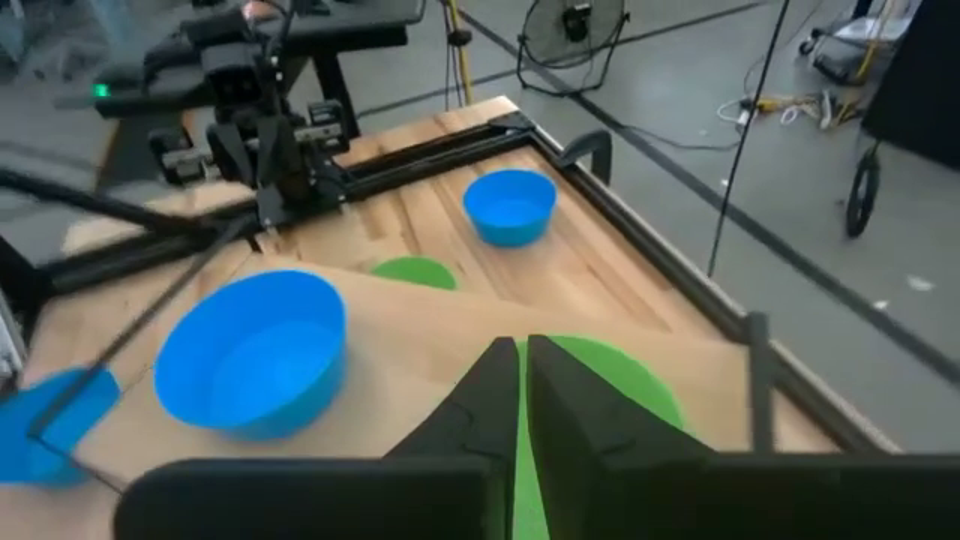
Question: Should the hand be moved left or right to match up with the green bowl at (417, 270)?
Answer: left

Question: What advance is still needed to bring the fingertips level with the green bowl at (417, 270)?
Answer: about 42.0 cm

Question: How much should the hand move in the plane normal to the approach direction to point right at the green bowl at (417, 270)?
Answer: left 7.7 cm, down 13.5 cm

